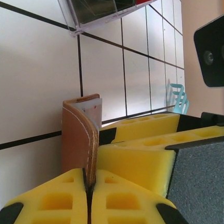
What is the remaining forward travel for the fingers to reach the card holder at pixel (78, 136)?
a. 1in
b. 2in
a
